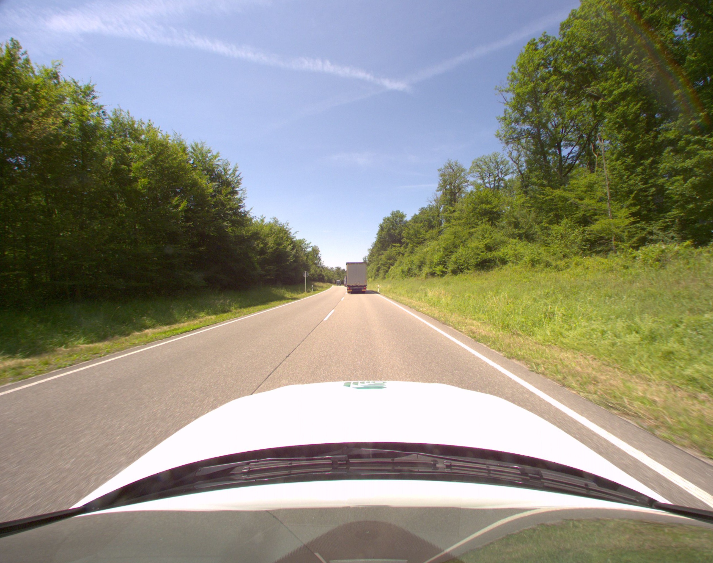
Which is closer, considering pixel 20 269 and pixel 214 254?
pixel 20 269

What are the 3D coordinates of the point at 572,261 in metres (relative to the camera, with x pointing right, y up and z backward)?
(11.48, 1.00, -14.55)

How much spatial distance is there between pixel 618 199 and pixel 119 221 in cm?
2842

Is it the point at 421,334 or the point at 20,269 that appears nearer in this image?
the point at 421,334

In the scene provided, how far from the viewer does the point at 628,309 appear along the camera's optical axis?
7.28m

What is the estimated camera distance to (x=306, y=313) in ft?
42.9

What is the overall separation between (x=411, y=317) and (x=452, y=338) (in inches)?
170

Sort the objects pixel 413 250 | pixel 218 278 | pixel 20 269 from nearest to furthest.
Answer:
1. pixel 20 269
2. pixel 218 278
3. pixel 413 250

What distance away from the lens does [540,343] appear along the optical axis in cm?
685

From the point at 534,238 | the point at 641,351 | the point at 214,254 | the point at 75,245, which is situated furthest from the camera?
the point at 534,238

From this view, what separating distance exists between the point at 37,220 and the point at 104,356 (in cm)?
945

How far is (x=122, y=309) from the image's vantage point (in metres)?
11.6

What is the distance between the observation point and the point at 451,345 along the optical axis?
6.12 metres

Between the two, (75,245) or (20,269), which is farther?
(75,245)

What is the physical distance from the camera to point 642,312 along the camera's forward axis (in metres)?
7.15

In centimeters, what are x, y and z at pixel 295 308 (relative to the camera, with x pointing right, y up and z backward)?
(-388, -168, -1571)

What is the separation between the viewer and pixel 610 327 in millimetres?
6306

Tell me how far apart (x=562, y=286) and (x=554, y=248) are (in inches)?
300

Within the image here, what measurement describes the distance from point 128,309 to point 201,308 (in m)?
3.11

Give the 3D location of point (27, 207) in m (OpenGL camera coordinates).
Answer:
(-12.01, 2.56, -9.58)

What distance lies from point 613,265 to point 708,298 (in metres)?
6.24

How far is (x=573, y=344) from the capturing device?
6121 mm

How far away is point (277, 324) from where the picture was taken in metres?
9.71
